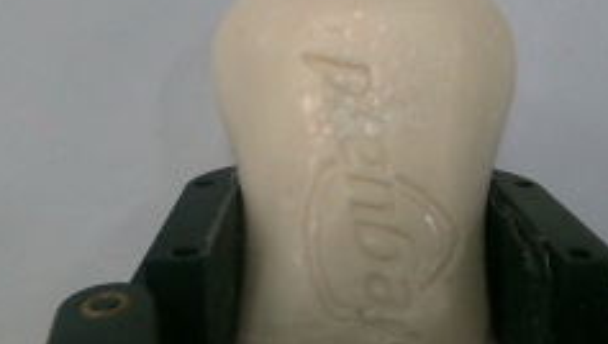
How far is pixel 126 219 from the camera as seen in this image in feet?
0.37

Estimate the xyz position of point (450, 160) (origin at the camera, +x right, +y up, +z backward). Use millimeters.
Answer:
(22, 2, -84)

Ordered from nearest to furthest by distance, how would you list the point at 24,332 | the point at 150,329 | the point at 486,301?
1. the point at 150,329
2. the point at 486,301
3. the point at 24,332

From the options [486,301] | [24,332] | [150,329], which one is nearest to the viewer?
[150,329]

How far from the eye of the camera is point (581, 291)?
7.1cm

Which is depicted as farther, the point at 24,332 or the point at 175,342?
the point at 24,332

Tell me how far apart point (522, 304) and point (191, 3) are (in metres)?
0.09

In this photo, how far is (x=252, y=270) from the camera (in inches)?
3.49

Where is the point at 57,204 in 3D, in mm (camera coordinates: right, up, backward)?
(-50, -7, -114)

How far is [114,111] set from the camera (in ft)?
0.38

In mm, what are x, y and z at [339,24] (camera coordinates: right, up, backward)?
(5, 22, -86)

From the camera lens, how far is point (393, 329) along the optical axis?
79 millimetres

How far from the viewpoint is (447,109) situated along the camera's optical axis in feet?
0.28

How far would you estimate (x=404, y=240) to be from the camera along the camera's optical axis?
8.1cm

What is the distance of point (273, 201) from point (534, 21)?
0.235 ft

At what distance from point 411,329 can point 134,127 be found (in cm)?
7.0

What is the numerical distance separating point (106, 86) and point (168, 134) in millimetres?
16

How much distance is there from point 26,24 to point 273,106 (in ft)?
0.21

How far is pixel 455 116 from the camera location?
0.277ft

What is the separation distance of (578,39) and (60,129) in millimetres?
109

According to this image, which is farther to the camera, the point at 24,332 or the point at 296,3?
the point at 24,332

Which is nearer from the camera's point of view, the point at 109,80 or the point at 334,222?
the point at 334,222

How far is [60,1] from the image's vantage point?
120 mm
